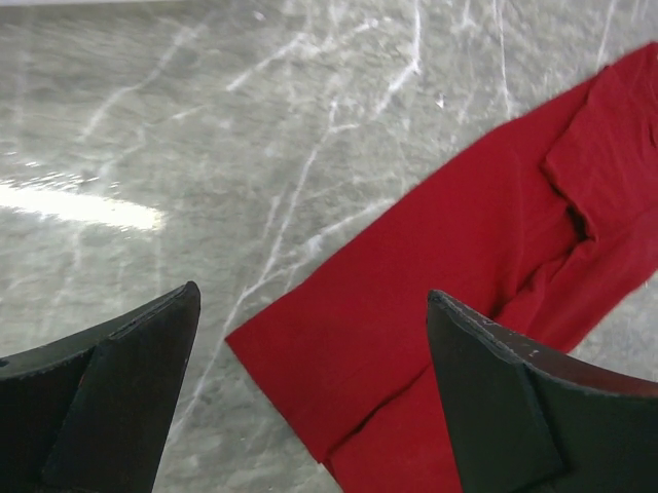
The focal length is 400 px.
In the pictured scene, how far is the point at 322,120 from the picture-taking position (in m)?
0.32

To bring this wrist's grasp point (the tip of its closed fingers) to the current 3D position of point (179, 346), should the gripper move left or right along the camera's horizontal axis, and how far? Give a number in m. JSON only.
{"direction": "left", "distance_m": 0.042}

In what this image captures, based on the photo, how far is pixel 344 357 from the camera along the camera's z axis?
315 mm

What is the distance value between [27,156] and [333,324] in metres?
0.23

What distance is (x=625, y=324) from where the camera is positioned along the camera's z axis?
0.47 meters

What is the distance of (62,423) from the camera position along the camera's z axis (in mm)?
74

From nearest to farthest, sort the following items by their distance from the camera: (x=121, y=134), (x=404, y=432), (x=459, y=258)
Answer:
(x=121, y=134), (x=404, y=432), (x=459, y=258)

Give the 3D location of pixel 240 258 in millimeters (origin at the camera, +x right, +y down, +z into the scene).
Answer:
(-63, 7, 289)

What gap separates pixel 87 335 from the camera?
9.5 cm

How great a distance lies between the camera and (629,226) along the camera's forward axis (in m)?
0.45

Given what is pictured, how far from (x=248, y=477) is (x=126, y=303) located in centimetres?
14.9

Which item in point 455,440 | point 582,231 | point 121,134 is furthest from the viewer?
point 582,231

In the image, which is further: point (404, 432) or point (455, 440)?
point (404, 432)

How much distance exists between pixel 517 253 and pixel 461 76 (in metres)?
0.18

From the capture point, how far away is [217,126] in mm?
287

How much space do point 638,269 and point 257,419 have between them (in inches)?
17.73

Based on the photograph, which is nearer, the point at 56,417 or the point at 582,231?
the point at 56,417

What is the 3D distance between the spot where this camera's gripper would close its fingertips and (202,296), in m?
0.15

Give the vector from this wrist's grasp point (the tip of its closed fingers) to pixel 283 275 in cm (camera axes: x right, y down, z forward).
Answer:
(-2.7, 0.2, 15.2)

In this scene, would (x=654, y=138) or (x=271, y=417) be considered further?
(x=654, y=138)

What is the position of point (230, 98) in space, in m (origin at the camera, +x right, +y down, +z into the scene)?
(-0.071, -0.110, 0.292)

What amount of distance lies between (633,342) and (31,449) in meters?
0.59

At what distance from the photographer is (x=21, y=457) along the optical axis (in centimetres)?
6.6

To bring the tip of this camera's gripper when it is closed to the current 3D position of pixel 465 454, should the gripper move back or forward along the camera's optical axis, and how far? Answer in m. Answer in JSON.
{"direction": "back", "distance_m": 0.043}

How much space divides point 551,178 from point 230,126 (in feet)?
1.08

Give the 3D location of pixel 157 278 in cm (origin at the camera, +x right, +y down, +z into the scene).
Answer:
(-11.3, 2.0, 26.6)

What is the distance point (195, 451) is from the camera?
0.27m
